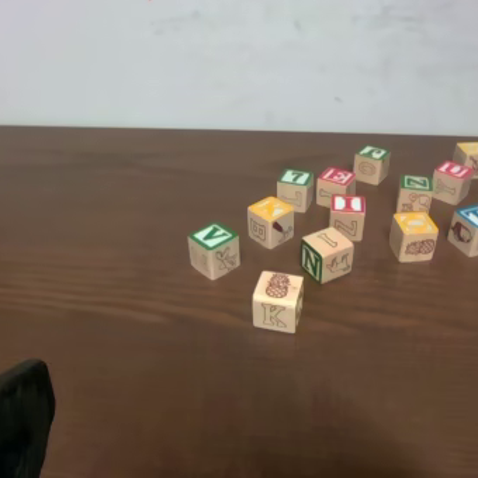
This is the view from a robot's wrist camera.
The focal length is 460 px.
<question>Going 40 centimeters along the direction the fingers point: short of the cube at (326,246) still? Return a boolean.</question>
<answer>False</answer>
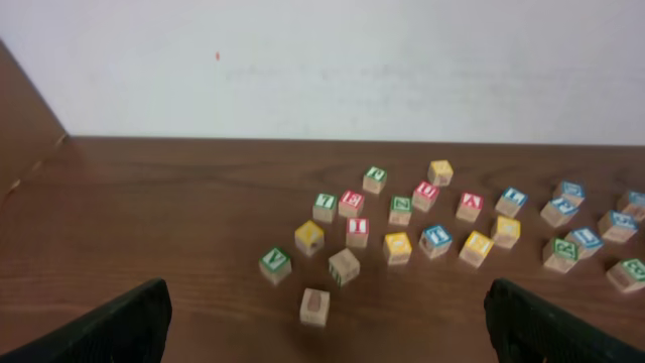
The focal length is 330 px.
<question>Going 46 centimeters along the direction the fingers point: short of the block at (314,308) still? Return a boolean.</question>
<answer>False</answer>
